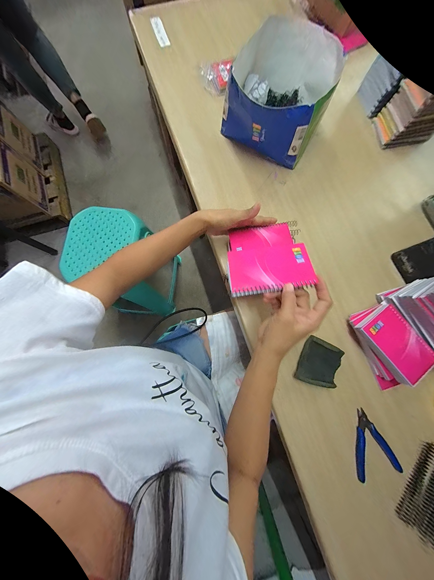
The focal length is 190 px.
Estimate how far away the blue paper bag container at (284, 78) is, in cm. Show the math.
Edges: (310, 21), (247, 147)
True size ≈ 32.8 cm
Size in pixels = √((310 - 247)² + (147 - 21)²) = 141 px
Distance = focal length × true size / size in pixels = 190 × 32.8 / 141 = 44.2 cm
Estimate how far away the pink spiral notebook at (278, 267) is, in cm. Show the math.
Edges: (228, 275), (312, 264)
True size ≈ 13.9 cm
Size in pixels = √((312 - 228)² + (275 - 264)²) = 85 px
Distance = focal length × true size / size in pixels = 190 × 13.9 / 85 = 31.1 cm
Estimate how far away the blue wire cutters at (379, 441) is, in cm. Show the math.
Edges: (358, 408), (402, 473)
True size ≈ 15.4 cm
Size in pixels = √((402 - 358)² + (473 - 408)²) = 78 px
Distance = focal length × true size / size in pixels = 190 × 15.4 / 78 = 37.5 cm
